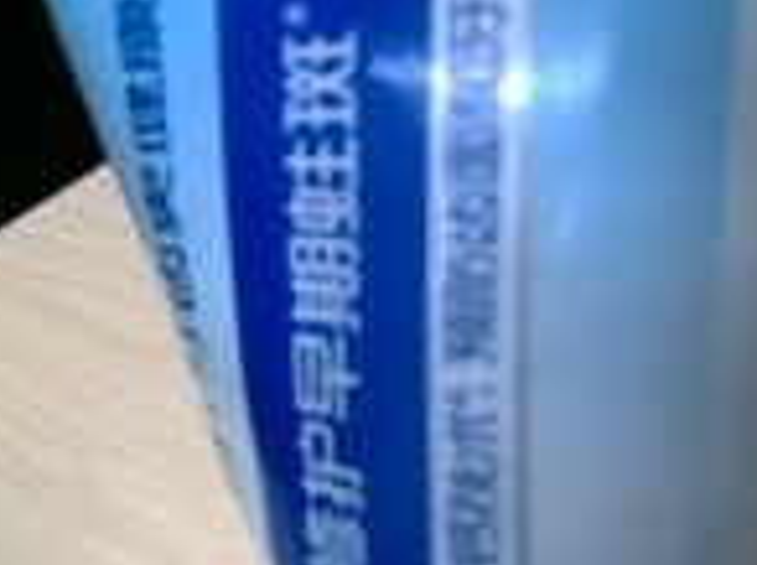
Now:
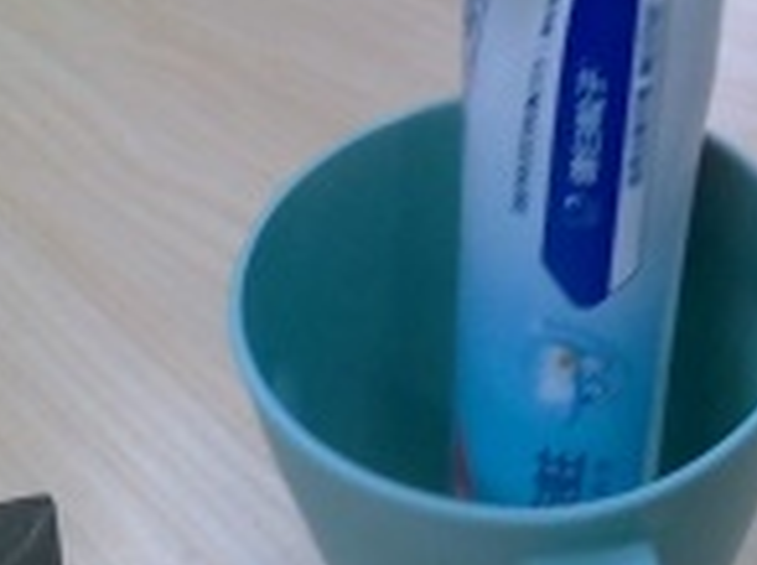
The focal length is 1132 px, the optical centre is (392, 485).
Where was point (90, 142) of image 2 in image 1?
out of view
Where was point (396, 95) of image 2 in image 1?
out of view
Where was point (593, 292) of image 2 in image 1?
out of view
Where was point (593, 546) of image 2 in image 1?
out of view
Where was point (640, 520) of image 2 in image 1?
out of view
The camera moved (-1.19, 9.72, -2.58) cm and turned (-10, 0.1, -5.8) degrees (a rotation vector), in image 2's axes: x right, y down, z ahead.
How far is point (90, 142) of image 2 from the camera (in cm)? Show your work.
Match in image 1: out of view, so can't triangulate
Estimated depth ≈ 36.5 cm
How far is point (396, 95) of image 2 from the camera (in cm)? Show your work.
Match in image 1: out of view, so can't triangulate
Estimated depth ≈ 35.9 cm
